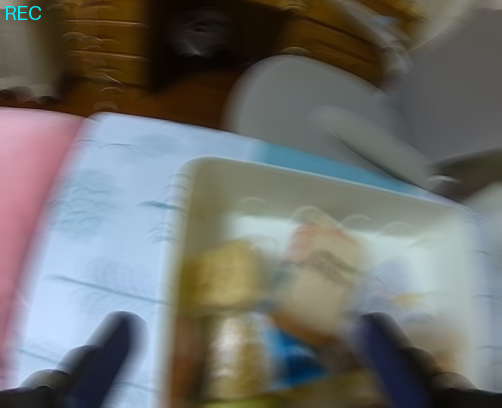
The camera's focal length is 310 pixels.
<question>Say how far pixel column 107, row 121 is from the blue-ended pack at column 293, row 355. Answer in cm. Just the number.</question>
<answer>34.7</answer>
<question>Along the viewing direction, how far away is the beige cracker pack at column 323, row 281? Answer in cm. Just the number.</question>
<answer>25.7</answer>
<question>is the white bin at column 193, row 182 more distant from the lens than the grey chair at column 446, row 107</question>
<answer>no</answer>
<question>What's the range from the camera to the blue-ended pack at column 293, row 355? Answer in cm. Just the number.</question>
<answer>22.5</answer>
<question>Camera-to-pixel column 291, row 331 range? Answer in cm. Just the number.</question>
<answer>22.8</answer>
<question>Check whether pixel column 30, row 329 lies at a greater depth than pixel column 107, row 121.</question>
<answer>no</answer>
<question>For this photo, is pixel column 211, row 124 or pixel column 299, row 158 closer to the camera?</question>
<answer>pixel column 299, row 158</answer>
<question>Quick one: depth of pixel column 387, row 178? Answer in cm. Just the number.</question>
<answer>41.4</answer>
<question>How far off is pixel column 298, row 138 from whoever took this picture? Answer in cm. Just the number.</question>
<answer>68.5</answer>
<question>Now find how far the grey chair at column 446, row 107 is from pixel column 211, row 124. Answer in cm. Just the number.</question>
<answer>94.4</answer>
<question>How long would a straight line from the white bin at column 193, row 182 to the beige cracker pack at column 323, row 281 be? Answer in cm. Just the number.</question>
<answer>14.1</answer>
